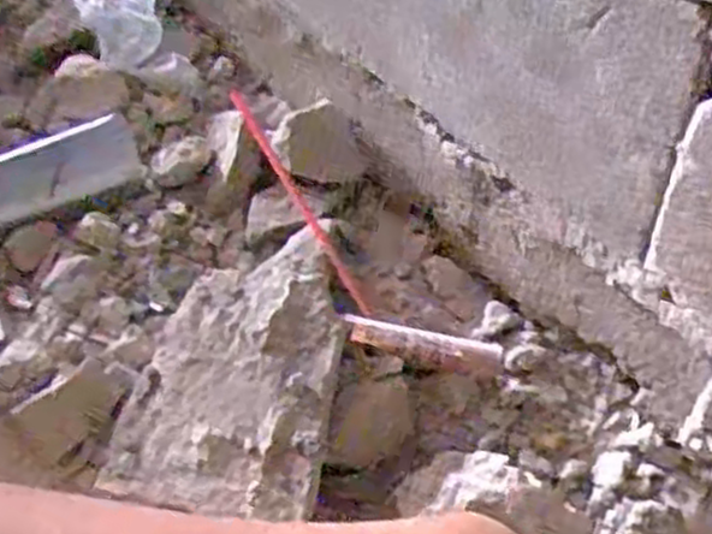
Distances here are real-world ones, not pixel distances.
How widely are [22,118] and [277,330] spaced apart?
0.395 m

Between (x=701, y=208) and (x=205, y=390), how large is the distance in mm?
349

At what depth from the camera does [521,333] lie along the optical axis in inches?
28.12

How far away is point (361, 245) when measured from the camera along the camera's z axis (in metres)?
0.747

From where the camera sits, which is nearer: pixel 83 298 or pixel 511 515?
pixel 511 515

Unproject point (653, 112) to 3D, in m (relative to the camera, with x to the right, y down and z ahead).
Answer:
(0.156, -0.081, 0.492)

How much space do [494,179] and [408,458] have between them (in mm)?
202

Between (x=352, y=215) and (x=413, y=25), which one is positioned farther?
(x=352, y=215)

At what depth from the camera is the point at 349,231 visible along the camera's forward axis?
0.753 metres

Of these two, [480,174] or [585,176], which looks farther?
[480,174]

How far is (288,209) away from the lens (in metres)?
0.773

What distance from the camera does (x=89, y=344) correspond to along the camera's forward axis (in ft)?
2.366

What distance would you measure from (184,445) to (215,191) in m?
0.244

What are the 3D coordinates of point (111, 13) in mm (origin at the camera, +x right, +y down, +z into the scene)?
(-226, -233, 851)

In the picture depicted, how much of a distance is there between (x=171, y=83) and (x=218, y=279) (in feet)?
0.755

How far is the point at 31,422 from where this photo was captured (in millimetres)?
677

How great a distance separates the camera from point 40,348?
0.716 metres

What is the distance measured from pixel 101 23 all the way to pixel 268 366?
0.380 meters

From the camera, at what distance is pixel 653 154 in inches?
20.06

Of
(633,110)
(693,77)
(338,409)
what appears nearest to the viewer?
(693,77)

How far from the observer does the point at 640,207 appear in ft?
1.783

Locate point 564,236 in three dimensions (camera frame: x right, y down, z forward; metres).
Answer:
(0.137, -0.020, 0.619)

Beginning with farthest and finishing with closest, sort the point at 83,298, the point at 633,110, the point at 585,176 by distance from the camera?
the point at 83,298 → the point at 585,176 → the point at 633,110
